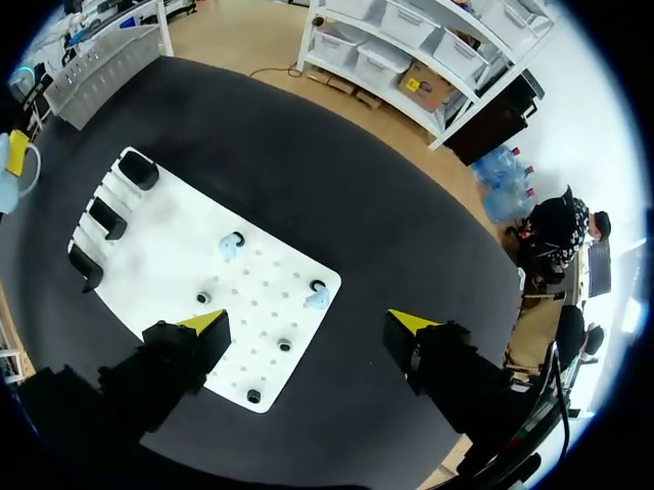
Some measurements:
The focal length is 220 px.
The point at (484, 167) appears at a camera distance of 1267mm.
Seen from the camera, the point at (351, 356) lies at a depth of 186mm.
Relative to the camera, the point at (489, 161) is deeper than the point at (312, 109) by 943mm.
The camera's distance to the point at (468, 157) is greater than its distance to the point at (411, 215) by 1064mm.
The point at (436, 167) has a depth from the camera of 1287mm.
